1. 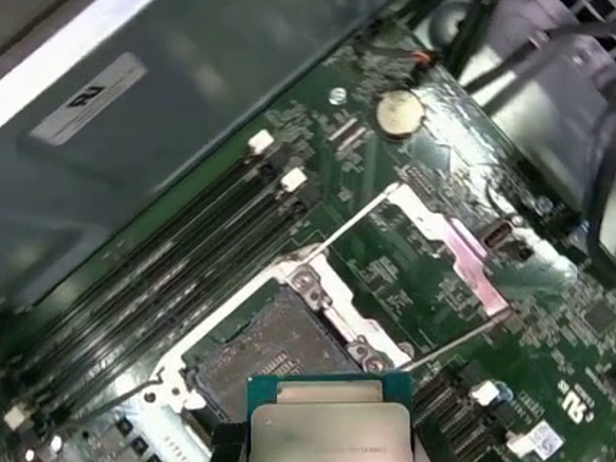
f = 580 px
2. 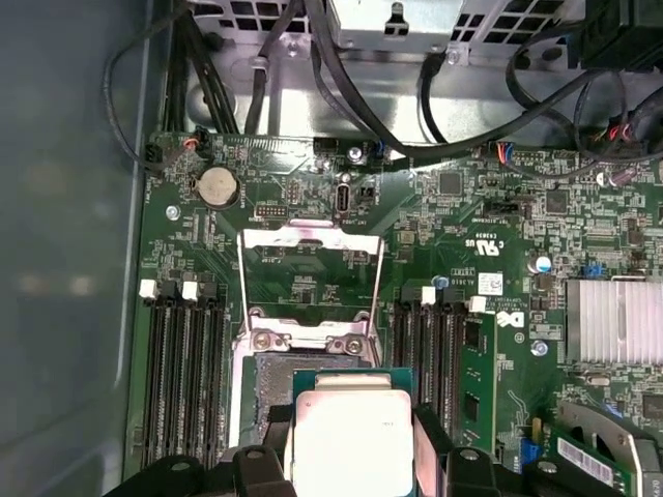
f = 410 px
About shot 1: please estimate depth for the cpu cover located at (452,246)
Approximately 248 millimeters.
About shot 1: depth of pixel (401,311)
Approximately 247 millimeters.
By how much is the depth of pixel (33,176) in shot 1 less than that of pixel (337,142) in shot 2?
68 millimeters.
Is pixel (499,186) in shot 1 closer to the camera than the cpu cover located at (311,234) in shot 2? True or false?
False.
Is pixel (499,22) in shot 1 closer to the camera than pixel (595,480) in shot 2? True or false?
False.
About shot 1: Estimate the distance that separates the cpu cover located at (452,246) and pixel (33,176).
Approximately 168 millimeters.
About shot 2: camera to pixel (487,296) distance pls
Approximately 217 millimeters.
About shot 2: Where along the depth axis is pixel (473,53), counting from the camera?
Approximately 240 millimeters.
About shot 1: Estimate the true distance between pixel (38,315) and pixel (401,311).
Approximately 157 millimeters.
